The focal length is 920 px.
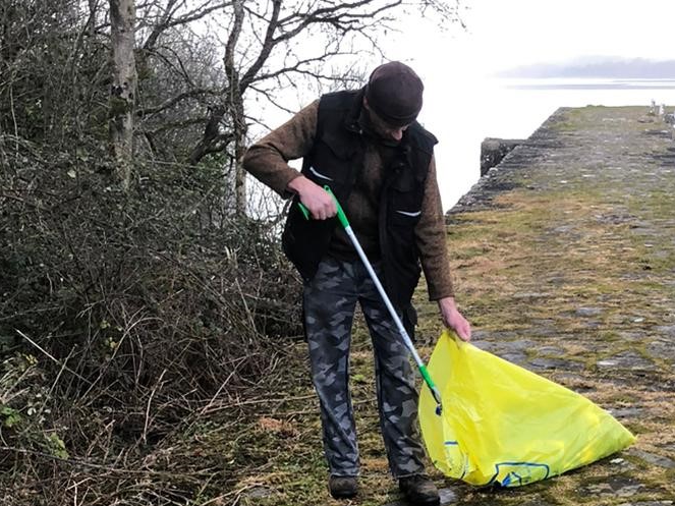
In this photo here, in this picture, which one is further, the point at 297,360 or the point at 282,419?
the point at 297,360

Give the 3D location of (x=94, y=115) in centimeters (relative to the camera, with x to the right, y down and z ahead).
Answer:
(-264, -150, 1003)

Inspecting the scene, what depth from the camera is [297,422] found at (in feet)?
17.2

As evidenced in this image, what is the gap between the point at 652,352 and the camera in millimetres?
5779

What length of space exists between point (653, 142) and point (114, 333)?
54.6 feet

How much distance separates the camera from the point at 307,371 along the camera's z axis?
6.17 m

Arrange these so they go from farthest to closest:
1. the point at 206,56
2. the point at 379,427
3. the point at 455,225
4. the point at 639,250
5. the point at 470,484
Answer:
the point at 206,56 > the point at 455,225 > the point at 639,250 > the point at 379,427 > the point at 470,484

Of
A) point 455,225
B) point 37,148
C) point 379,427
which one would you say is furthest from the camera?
point 455,225

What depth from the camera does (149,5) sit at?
480 inches

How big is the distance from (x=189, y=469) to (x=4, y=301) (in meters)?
2.17

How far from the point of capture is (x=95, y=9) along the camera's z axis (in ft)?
36.0

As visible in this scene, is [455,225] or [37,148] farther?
[455,225]

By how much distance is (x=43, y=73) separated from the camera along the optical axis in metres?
9.16

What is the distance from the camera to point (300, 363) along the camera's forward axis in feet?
20.9

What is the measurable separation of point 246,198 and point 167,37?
2.76 metres

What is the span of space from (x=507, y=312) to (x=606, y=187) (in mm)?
6909

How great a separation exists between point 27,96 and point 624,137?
50.3 feet

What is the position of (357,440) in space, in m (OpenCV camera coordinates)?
(0.11, 0.97, 4.82)

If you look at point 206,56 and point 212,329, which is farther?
point 206,56

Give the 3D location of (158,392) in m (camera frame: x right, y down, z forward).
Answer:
(-1.11, 0.86, 5.78)

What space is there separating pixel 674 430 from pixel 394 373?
154 centimetres

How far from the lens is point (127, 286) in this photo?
19.9ft

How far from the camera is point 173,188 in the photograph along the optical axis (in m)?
8.63
